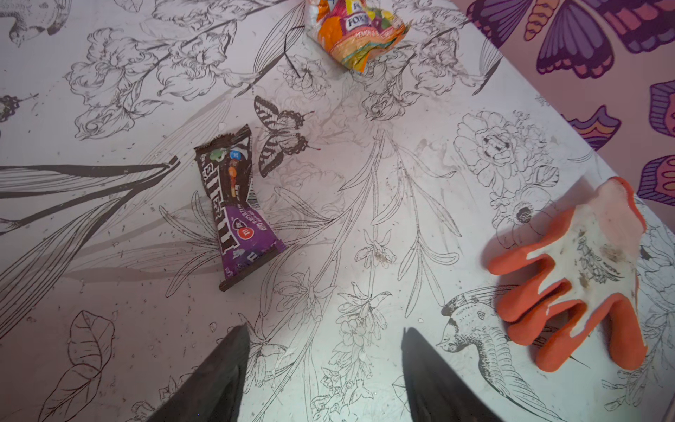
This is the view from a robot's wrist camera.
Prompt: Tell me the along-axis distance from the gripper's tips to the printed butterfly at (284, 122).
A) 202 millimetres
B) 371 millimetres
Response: A)

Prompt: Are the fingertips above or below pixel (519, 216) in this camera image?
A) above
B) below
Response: B)

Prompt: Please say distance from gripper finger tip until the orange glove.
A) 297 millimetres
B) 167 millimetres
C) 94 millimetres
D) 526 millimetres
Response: A)

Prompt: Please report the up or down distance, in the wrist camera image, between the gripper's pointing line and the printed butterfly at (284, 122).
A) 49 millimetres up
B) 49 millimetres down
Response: A)

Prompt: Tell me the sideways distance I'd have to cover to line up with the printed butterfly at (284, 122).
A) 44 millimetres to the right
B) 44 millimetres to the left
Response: B)

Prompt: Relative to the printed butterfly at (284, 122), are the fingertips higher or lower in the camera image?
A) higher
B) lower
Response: B)

